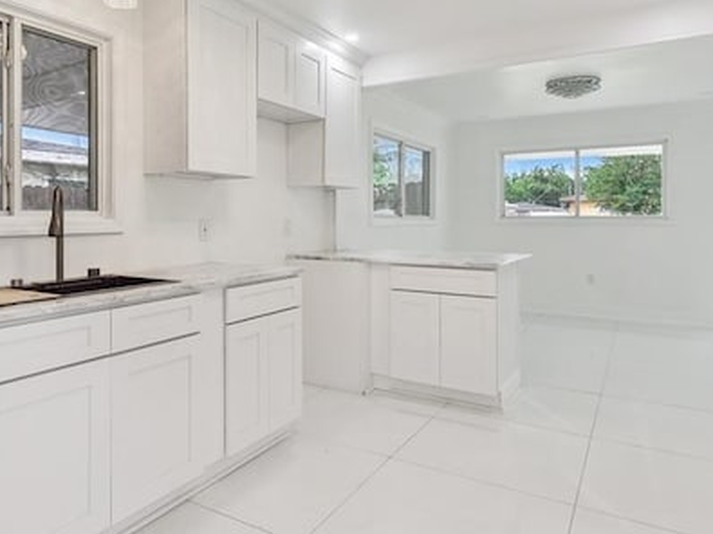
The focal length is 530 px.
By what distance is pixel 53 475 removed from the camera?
1.63 m

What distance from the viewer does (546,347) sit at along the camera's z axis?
515 cm

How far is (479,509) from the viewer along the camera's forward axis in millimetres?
2291

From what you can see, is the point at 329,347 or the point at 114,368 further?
the point at 329,347

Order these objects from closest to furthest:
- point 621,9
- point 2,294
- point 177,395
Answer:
point 2,294 → point 177,395 → point 621,9

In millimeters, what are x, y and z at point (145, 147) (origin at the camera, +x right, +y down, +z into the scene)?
(-1111, -631, 2611)

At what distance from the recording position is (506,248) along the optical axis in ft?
23.4

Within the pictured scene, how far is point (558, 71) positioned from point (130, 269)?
387cm

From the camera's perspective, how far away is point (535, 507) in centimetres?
232

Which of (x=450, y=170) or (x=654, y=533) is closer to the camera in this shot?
(x=654, y=533)

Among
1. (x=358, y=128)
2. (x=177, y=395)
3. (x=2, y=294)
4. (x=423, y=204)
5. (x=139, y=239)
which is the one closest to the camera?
(x=2, y=294)

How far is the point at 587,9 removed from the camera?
3278mm

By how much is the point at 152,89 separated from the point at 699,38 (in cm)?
312

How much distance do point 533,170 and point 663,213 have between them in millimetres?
1510

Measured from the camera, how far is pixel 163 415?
2.04m

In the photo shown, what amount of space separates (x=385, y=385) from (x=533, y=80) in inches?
121

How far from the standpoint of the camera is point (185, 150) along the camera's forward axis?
249 cm

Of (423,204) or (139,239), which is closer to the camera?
(139,239)

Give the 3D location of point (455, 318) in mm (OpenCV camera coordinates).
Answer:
(607, 312, 3429)

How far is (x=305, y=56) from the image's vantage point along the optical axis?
339 centimetres

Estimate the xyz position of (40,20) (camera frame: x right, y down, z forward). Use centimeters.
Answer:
(-142, -111, 215)

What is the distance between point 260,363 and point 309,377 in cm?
133

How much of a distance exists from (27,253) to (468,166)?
598 centimetres
